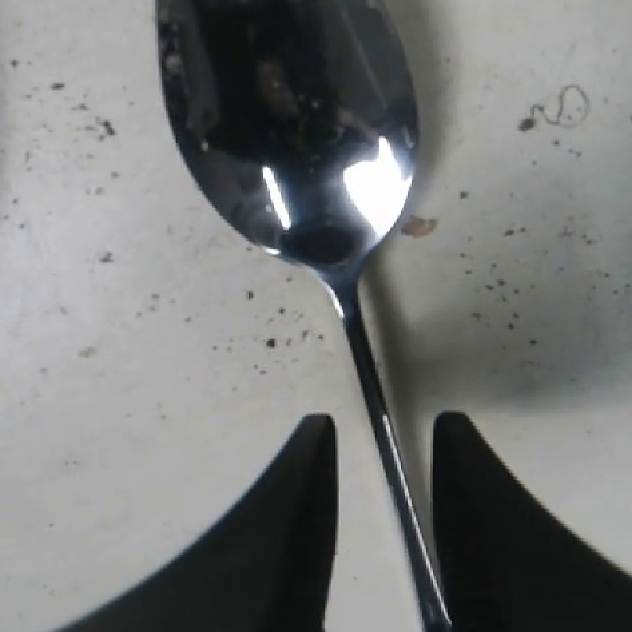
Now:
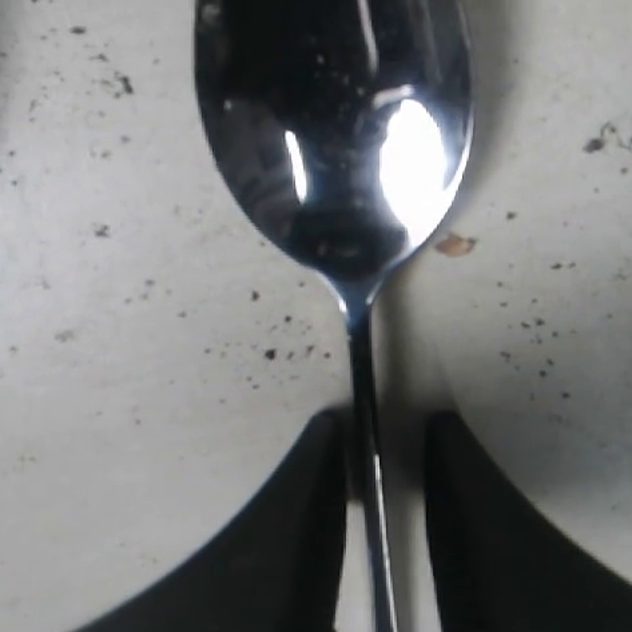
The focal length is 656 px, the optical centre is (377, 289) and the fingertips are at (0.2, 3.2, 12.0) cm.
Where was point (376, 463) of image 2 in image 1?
[385, 421]
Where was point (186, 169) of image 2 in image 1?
[172, 193]
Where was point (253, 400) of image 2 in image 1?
[261, 384]
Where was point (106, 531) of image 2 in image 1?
[149, 514]
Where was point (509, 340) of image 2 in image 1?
[478, 301]
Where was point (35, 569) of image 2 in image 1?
[91, 557]
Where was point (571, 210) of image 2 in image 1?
[515, 182]
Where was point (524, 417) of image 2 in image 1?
[500, 366]
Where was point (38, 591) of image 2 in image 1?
[96, 575]
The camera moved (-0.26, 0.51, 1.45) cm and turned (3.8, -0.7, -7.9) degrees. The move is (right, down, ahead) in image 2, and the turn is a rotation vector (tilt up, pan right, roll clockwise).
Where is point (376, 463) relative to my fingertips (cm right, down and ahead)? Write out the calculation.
Same point in image 1: (385, 421)
Lens distortion: small
With the camera's turn undone = (385, 421) rotated by (-3.8, 0.7, 7.9) degrees = (372, 467)
Parallax in x = 372 - 376 = -4 px, too small to triangulate
Depth: about 11.8 cm
Right of the camera = (x - centre x) * depth / focal length = (376 - 377) * 11.8 / 656 = 0.0 cm
Down from the camera = (y - centre y) * depth / focal length = (463 - 289) * 11.8 / 656 = 3.1 cm
Offset = (right, down, depth) - fingertips = (0.0, 3.1, 11.8) - (0.2, 3.2, 12.0) = (-0.2, -0.1, -0.2) cm
Between the fingers? yes
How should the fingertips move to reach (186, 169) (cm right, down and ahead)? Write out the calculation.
Same point in image 1: (172, 193)
Lens distortion: small
With the camera's turn undone = (172, 193) rotated by (-3.8, 0.7, 7.9) degrees = (194, 211)
Parallax in y = 211 - 169 = 42 px
Pixels from centre = 211 - 289 = -78 px
Depth = (focal length * move down - pixels from centre * move ahead) / parallax = (656 * 0.51 - (-78) * 1.45) / 42 = (334.56 - (-113.1)) / 42 = 447.66 / 42 = 10.7 cm
Right of the camera = (x - centre x) * depth / focal length = (186 - 377) * 10.7 / 656 = -3.1 cm
Down from the camera = (y - centre y) * depth / focal length = (169 - 289) * 10.7 / 656 = -2.0 cm
Offset = (right, down, depth) - fingertips = (-3.1, -2.0, 10.7) - (0.2, 3.2, 12.0) = (-3.3, -5.2, -1.3) cm
Between the fingers? no
